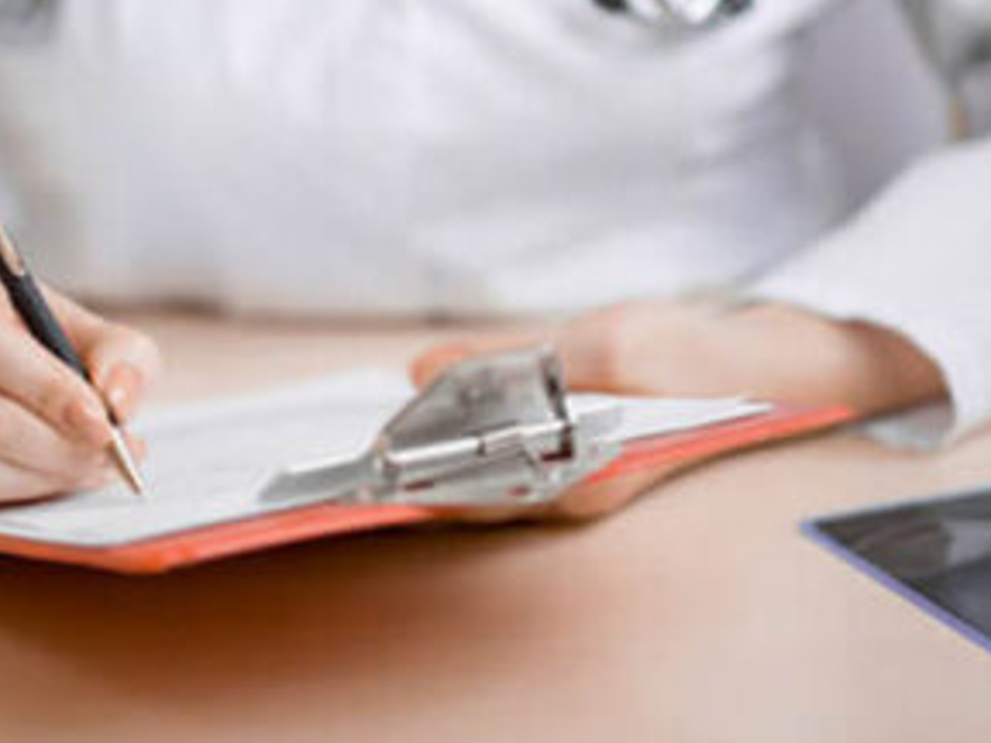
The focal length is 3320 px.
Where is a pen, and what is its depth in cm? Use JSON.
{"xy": [18, 283], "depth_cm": 97.8}
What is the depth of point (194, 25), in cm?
126.0
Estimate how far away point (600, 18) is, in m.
1.26
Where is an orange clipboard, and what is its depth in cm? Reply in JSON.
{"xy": [393, 476], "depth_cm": 92.6}
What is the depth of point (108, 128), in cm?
127.4
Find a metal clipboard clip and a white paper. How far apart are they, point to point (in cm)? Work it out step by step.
Metal clipboard clip: at (469, 442), depth ≈ 93.0 cm
White paper: at (242, 459), depth ≈ 100.4 cm
Difference in the image plane ≈ 6.4 cm
Depth difference = 100.4 - 93.0 = 7.4 cm
Total distance = √(difference in the image plane² + depth difference²) = √(6.4² + 7.4²) = 9.8 cm
